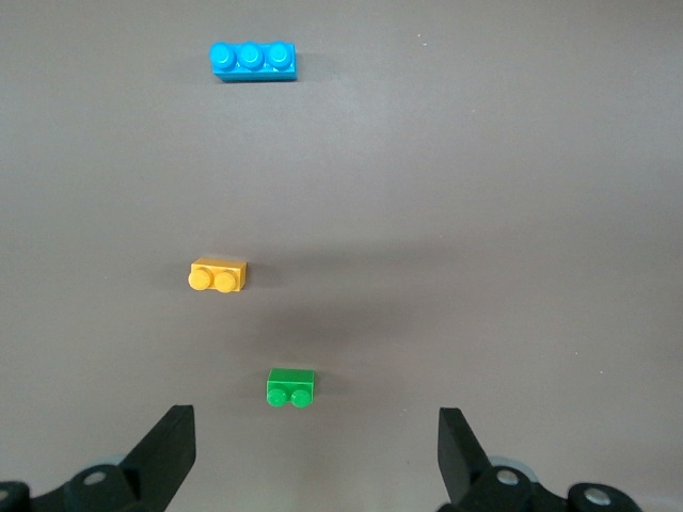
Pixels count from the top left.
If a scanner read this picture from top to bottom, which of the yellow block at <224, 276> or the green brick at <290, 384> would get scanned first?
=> the yellow block
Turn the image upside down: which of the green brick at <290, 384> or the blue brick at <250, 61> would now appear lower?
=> the blue brick
